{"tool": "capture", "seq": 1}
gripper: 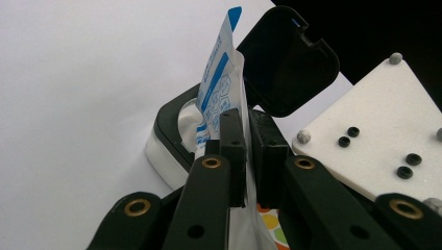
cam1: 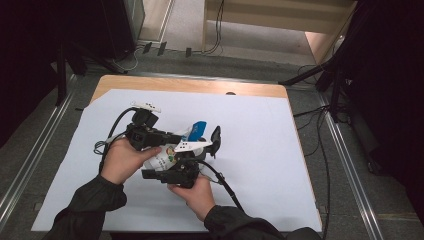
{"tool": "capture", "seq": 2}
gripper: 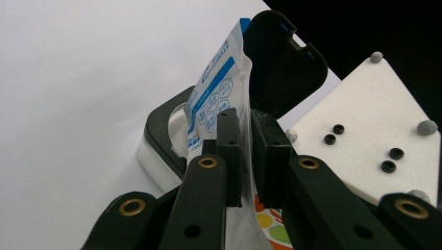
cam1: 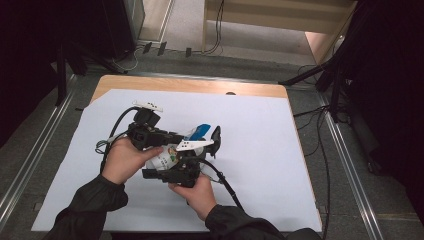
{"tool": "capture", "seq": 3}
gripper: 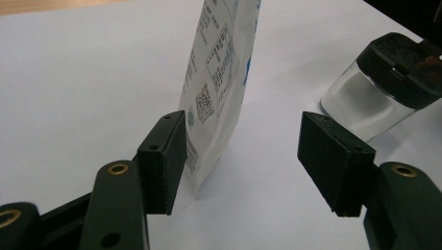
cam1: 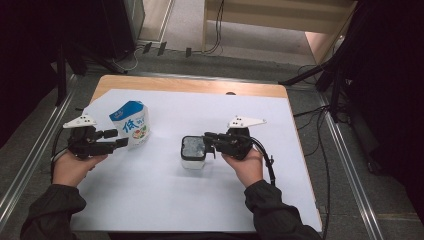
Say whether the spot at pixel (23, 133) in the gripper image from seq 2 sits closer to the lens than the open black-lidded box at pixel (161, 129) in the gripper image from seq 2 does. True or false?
False.

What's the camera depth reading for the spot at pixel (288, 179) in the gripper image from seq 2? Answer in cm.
7.6

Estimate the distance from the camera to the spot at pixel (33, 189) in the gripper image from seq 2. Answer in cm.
18.9

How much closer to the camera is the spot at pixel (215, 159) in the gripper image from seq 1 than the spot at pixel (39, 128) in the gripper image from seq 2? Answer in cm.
13.3

